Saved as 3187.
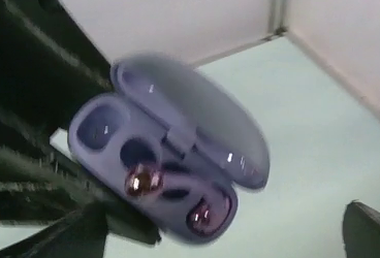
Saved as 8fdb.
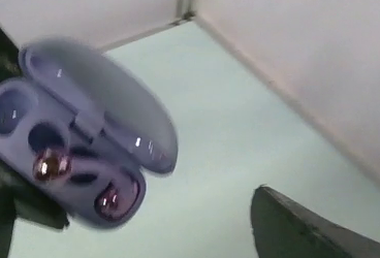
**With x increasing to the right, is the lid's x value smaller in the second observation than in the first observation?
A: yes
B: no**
A

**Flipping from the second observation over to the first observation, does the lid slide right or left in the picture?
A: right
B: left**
A

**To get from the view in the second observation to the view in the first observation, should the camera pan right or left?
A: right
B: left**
B

